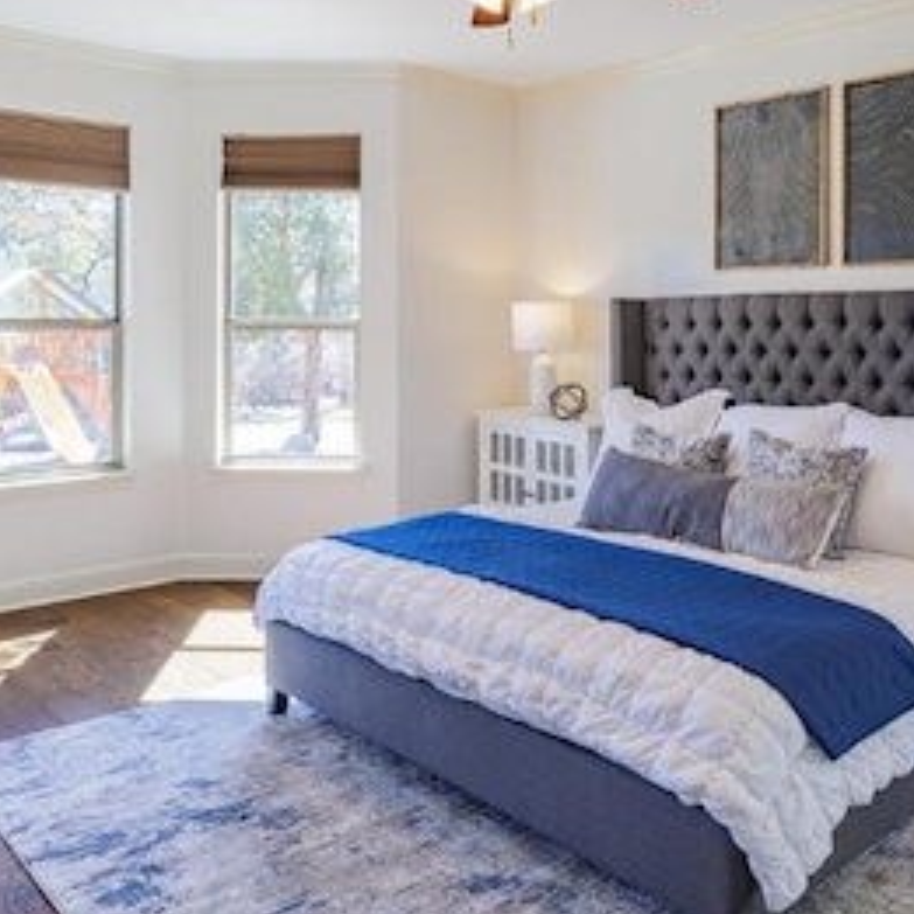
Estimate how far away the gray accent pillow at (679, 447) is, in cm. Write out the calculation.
Edges: (629, 442), (728, 454)
Physical size ~ 38.1 cm
Size in the image = sqrt((728 - 629)**2 + (454 - 442)**2) = 100 px
Focal length ~ 1010 px
Distance from the camera = focal length * physical size / size in the image = 1010 * 38.1 / 100 = 384.8 cm
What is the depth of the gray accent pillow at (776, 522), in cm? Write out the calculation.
Edges: (722, 518), (843, 518)
Physical size ~ 39.1 cm
Size in the image = 843 - 722 = 121 px
Distance from the camera = focal length * physical size / size in the image = 1010 * 39.1 / 121 = 326.4 cm
